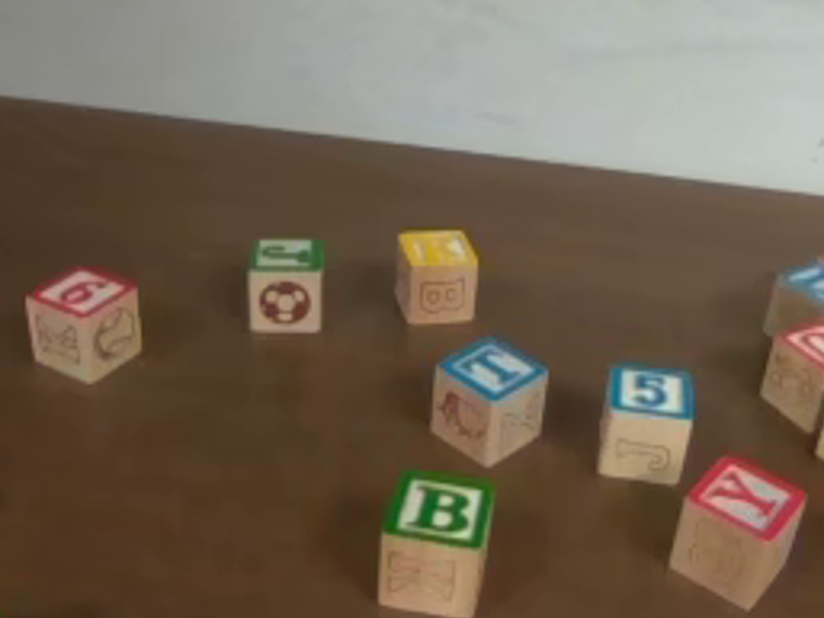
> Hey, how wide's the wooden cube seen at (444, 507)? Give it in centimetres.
Roughly 3 centimetres.
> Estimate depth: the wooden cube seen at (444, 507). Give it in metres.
0.32 metres, roughly.
